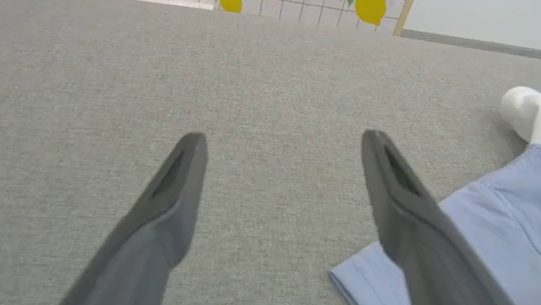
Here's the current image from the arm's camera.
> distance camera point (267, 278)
0.204 m
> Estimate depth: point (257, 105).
0.294 m
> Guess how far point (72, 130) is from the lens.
0.249 m
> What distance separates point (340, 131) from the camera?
0.288 m
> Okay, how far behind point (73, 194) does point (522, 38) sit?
0.978 m
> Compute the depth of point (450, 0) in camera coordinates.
1.098 m
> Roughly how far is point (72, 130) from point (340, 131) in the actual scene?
0.181 m
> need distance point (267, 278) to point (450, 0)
1.149 m
